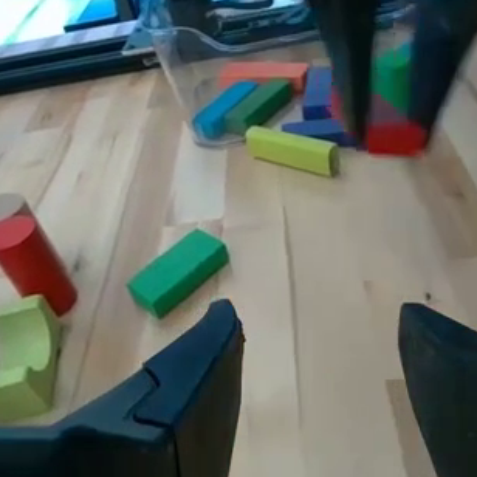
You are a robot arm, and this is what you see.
The red cylinder measures 29 millimeters across.
Of the orange block located at (257,72) and the red cylinder, the more distant from the viewpoint is the orange block.
The actual distance between the red cylinder located at (16,242) and the orange block located at (257,72) is close to 293 millimeters.
In the real world, the longest dimension of the green block located at (174,274) is about 63 millimeters.
The range from the camera to the green block located at (174,274) is 303 millimeters.
